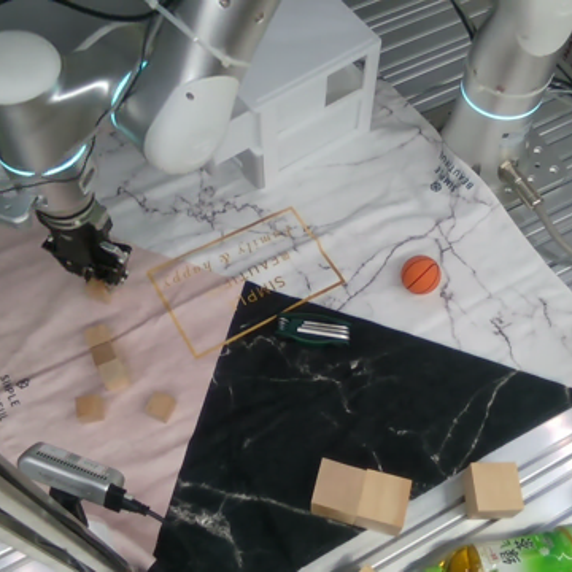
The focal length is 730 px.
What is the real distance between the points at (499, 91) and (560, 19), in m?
0.139
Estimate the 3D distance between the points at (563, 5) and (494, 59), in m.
0.122
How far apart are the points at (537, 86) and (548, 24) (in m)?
0.127
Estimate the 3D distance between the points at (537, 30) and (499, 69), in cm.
8.9
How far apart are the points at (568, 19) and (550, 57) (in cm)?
6.9
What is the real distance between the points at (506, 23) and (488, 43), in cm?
5.2
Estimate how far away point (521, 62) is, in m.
0.986
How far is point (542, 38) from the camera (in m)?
0.946
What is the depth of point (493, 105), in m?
1.066
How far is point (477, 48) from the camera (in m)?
1.026
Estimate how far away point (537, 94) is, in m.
1.058
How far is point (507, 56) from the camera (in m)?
0.985
